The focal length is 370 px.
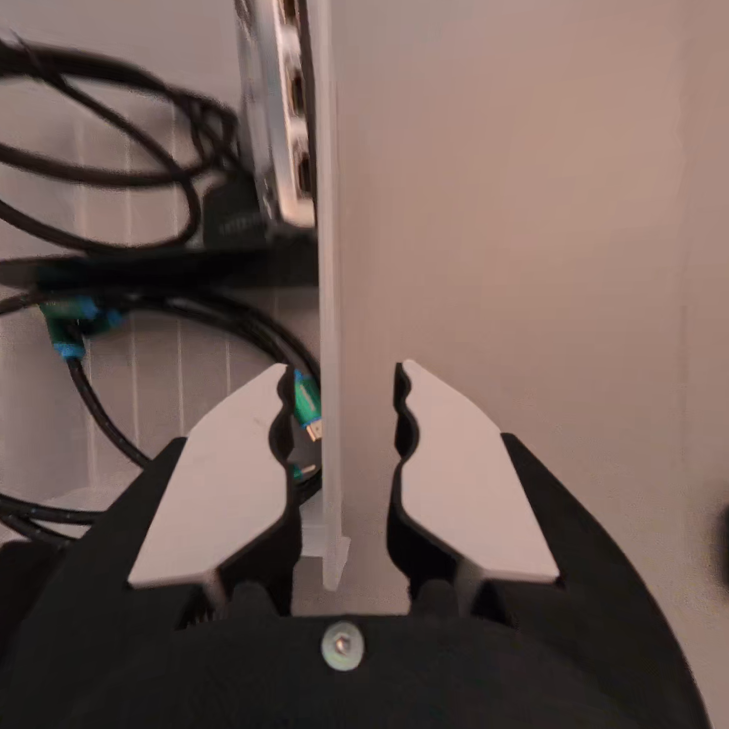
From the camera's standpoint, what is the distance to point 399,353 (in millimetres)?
232

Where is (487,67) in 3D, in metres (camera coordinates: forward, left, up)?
(0.237, -0.072, 0.175)

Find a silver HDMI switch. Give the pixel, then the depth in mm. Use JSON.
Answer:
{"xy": [285, 94], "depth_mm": 136}

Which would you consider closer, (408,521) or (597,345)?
(408,521)

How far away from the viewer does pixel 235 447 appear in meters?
0.09

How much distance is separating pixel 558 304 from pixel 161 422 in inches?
10.37

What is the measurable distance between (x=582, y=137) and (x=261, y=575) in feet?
0.91

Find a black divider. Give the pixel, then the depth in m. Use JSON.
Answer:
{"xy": [124, 269], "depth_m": 0.191}

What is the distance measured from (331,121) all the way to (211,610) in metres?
0.26

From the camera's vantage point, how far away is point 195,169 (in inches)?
8.62

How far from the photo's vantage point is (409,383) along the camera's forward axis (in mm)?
114

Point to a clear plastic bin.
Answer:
(330, 283)

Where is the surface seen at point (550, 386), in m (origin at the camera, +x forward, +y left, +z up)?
(0.222, -0.109, -0.014)

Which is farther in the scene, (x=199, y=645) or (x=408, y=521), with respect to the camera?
(x=408, y=521)

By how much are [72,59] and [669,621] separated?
0.46 m

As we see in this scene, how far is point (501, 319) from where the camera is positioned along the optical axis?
8.93 inches

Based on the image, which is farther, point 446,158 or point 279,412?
point 446,158

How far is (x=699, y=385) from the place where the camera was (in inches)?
8.93

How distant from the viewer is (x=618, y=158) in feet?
0.74

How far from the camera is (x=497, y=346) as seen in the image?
226 millimetres
